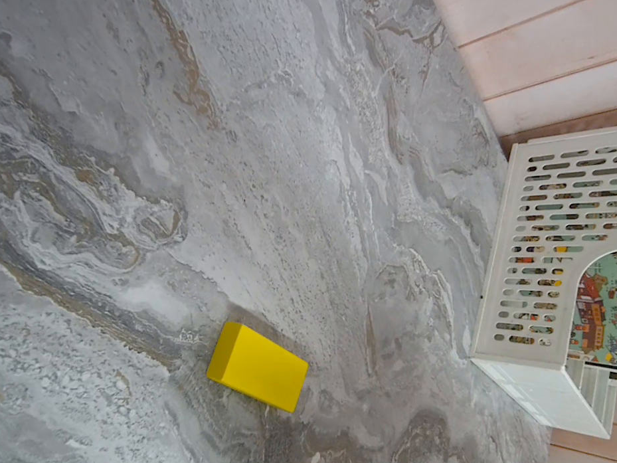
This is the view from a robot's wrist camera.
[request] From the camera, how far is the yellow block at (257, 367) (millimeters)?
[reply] 242 millimeters
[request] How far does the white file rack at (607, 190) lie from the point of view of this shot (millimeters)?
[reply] 450 millimeters
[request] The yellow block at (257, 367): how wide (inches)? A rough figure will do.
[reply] 1 inch
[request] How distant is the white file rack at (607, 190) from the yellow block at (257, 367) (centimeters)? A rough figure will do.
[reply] 42 centimeters
